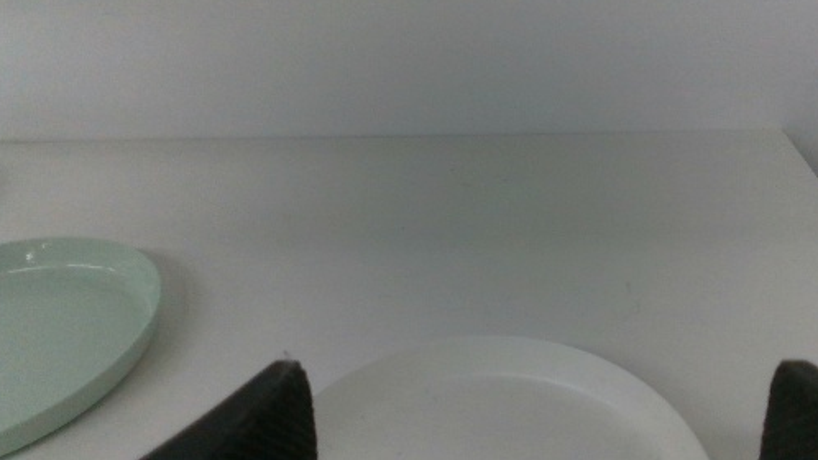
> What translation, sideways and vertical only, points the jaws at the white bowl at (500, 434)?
0.5 centimetres left, 12.8 centimetres down
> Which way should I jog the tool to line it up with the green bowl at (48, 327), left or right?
left
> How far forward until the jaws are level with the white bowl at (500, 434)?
17.5 centimetres
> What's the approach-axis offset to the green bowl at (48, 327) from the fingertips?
26.2 centimetres
